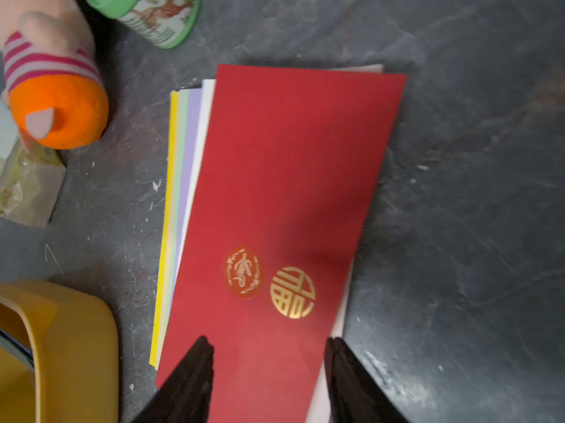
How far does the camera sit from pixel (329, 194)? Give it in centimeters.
about 12.5 cm
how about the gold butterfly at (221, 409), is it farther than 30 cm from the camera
not found
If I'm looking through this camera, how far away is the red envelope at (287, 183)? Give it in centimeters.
about 13.4 cm
